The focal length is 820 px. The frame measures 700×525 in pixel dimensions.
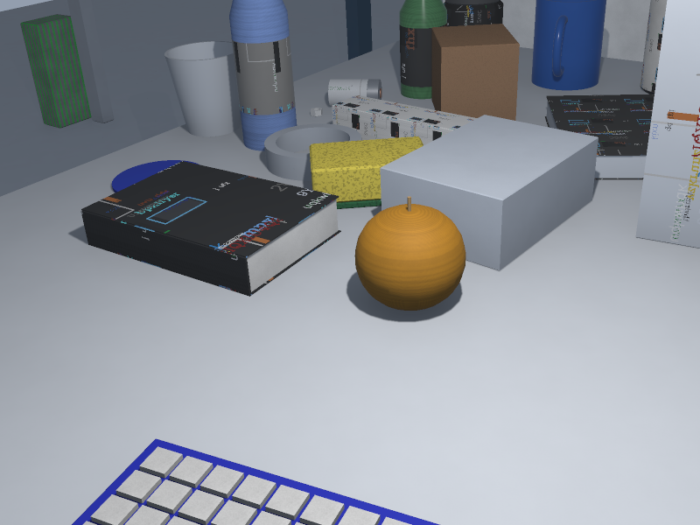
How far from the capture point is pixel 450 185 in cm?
62.2

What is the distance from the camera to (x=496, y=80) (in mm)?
892

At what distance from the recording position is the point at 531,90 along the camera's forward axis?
1019mm

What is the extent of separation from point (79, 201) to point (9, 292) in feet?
0.559

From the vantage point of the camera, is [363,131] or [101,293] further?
[363,131]

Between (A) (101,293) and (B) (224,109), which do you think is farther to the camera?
(B) (224,109)

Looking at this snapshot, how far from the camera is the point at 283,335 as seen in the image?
22.02 inches

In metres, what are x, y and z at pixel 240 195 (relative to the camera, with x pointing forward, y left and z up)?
(0.691, 0.093, 0.057)

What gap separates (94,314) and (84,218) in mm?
121

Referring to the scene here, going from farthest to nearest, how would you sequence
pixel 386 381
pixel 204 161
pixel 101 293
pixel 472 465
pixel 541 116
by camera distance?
pixel 541 116, pixel 204 161, pixel 101 293, pixel 386 381, pixel 472 465

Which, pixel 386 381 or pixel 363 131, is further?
pixel 363 131

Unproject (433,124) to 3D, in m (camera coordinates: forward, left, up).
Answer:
(0.813, -0.083, 0.137)

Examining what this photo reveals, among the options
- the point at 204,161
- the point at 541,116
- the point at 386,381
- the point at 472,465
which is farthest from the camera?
the point at 541,116

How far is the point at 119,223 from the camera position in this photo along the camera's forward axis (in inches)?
25.95

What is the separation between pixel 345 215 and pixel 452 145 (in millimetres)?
112

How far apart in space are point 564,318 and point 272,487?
253 millimetres

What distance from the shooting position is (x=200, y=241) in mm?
617

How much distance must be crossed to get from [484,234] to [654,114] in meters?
0.155

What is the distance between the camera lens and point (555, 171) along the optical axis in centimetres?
64.9

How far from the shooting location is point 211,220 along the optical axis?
650mm

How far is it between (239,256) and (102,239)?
0.154 metres

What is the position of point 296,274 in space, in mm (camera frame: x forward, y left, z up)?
(634, 42, -9)

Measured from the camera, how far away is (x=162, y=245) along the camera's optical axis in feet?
2.100
